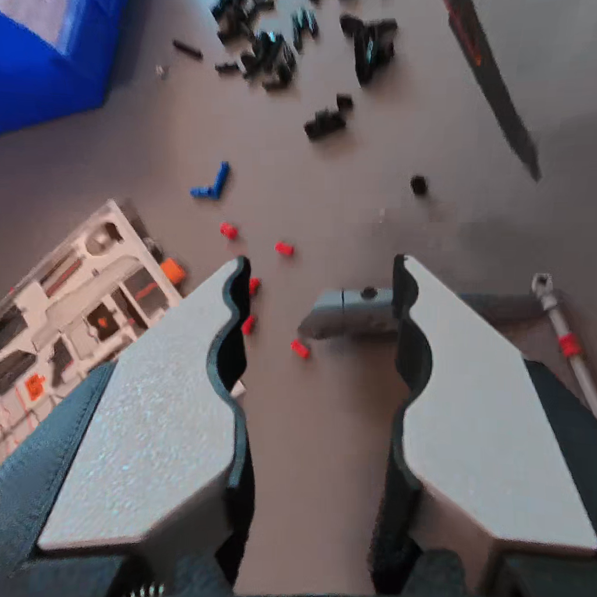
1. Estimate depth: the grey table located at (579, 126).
Roughly 223 mm from the viewpoint.
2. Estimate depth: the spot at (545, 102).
Roughly 235 mm from the viewpoint.
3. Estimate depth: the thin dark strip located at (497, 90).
Roughly 127 mm from the viewpoint.
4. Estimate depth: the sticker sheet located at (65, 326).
Roughly 289 mm from the viewpoint.
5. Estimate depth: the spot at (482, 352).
Roughly 92 mm from the viewpoint.
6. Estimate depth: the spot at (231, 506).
Roughly 72 mm from the viewpoint.
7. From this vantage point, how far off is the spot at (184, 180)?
Its depth is about 308 mm.
